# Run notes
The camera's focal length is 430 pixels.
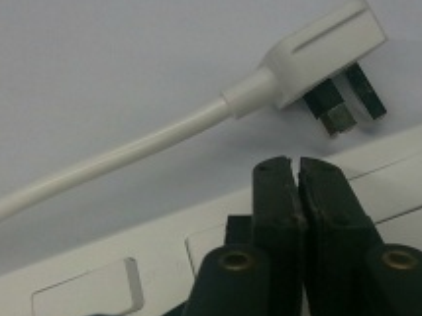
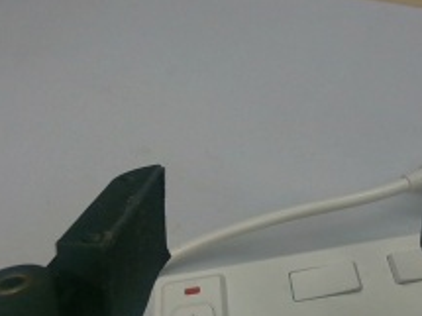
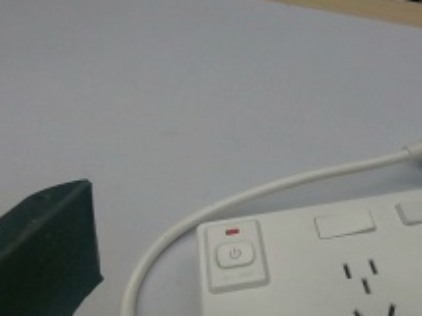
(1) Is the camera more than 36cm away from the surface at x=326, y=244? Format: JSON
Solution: {"result": false}
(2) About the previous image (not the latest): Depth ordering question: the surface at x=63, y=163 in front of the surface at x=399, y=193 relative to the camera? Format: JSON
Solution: {"result": false}
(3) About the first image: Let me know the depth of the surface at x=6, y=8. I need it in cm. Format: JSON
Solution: {"result_cm": 21.1}
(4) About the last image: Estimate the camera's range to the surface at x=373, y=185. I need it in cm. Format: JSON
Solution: {"result_cm": 26.0}
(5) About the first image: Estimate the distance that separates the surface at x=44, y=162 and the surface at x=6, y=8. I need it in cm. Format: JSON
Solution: {"result_cm": 8.9}
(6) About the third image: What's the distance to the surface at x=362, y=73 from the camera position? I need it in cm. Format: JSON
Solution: {"result_cm": 34.3}
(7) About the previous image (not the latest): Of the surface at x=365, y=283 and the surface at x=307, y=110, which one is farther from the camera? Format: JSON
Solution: {"result": "surface at x=307, y=110"}
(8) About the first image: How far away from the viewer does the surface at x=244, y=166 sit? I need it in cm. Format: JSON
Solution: {"result_cm": 14.8}
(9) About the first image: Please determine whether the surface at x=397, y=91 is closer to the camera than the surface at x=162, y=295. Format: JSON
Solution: {"result": false}
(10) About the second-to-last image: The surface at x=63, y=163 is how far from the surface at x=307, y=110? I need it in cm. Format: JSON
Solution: {"result_cm": 16.7}
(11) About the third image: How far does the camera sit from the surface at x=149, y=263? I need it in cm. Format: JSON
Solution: {"result_cm": 24.1}
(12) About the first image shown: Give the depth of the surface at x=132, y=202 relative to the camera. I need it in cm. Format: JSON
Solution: {"result_cm": 15.2}
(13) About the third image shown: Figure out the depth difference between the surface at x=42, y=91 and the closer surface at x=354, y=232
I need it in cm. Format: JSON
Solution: {"result_cm": 17.9}
